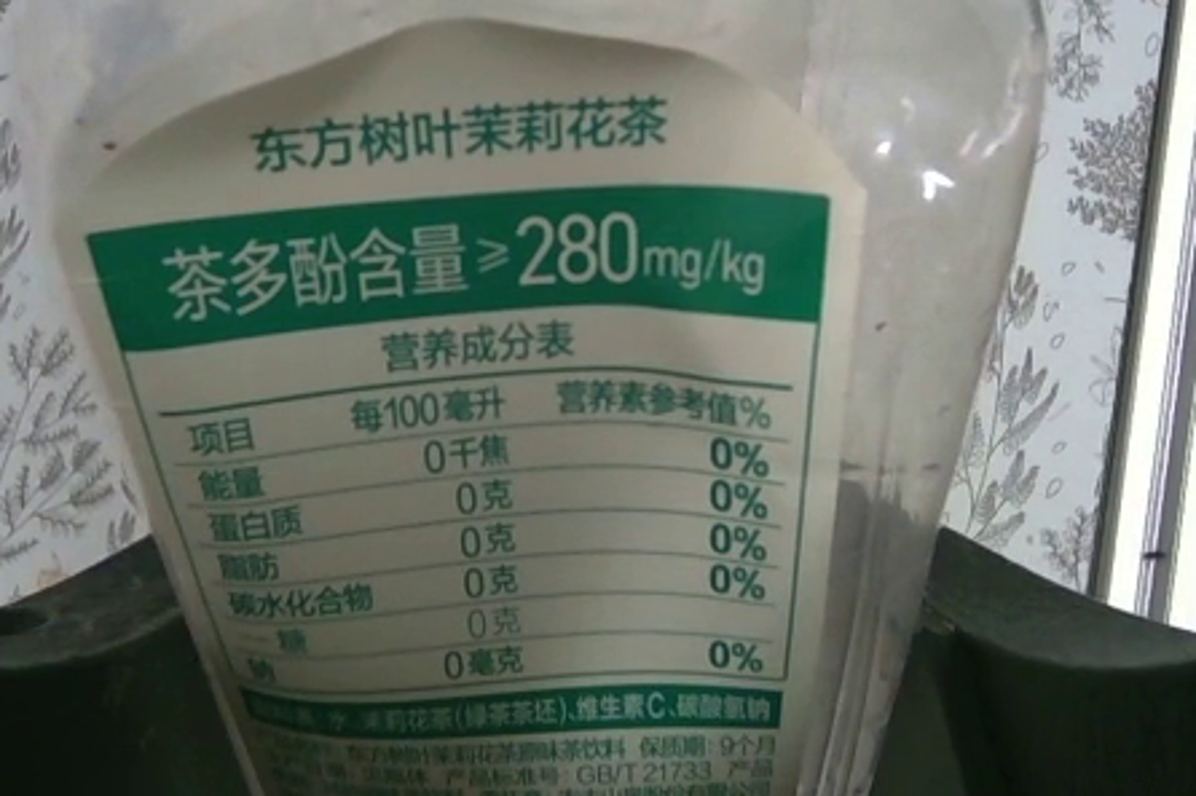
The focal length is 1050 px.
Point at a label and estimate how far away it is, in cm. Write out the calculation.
Pixel: (481, 368)
Edges: (151, 482), (835, 482)
Size in the image = 835 − 151 = 684 px
Real size ≈ 4.2 cm
Depth = focal length × real size / size in the image = 1050 × 4.2 / 684 = 6.4 cm
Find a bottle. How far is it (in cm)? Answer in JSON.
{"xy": [529, 68], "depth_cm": 5.4}
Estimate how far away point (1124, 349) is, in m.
0.343
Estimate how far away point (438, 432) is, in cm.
6.3
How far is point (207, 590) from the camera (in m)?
0.069
